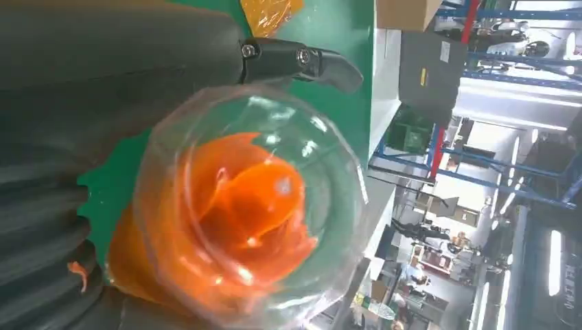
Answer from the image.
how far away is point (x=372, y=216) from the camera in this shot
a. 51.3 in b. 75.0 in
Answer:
a.
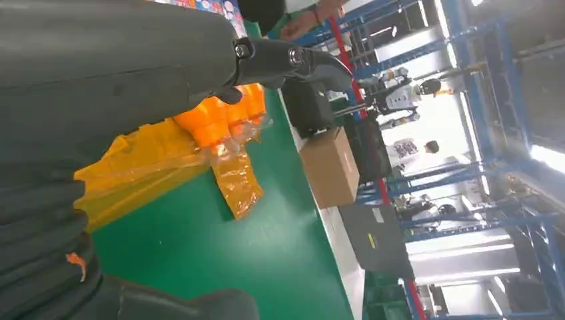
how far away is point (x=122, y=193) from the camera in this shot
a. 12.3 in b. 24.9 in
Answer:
a.
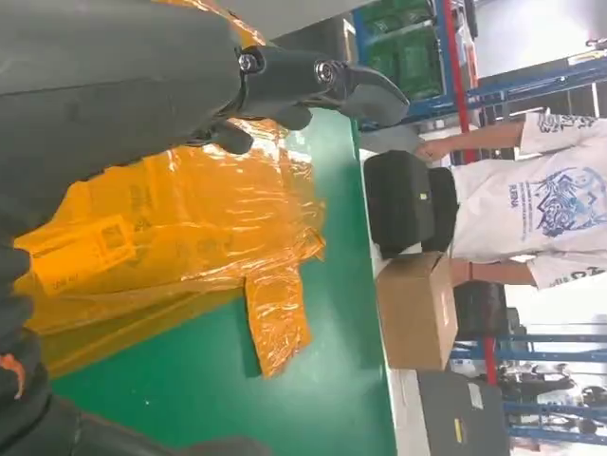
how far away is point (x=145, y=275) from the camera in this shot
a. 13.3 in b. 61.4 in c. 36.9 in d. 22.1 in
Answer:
a.
